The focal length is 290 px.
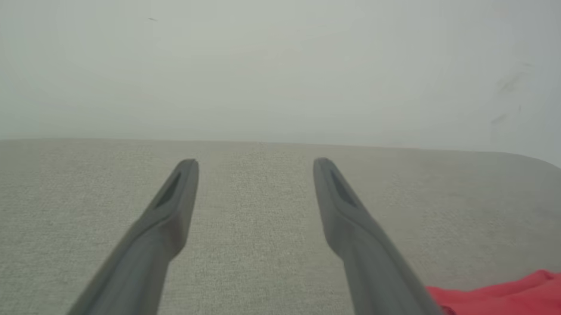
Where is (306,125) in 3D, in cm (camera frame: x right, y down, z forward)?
(5.8, -7.4, 66.1)

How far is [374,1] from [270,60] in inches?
9.11

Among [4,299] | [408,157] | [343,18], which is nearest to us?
[4,299]

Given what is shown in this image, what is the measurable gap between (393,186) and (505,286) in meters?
0.160

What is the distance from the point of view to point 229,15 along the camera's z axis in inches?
20.42

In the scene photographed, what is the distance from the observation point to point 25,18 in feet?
1.479

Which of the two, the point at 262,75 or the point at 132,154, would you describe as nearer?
the point at 132,154

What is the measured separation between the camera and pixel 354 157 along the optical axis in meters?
0.468

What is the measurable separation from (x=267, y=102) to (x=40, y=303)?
0.496 m

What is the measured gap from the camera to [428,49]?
2.085ft

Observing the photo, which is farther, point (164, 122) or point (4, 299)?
point (164, 122)

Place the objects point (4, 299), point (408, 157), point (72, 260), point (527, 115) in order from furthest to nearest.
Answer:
point (527, 115)
point (408, 157)
point (72, 260)
point (4, 299)

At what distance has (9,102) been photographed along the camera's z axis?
0.509 m

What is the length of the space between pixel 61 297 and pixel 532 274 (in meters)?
0.417

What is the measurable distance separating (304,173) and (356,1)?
1.238 ft

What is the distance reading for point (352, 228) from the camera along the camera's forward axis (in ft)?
0.259

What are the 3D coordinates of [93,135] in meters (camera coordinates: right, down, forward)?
(-0.379, -0.045, 0.571)

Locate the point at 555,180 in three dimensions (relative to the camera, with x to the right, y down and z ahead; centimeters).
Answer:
(48.2, 4.1, 51.4)

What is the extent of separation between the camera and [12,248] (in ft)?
0.753

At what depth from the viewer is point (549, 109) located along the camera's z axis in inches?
31.47

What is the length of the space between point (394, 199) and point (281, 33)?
1.219ft

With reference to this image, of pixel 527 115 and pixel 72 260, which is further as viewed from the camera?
pixel 527 115

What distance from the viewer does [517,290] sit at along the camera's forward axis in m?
0.270
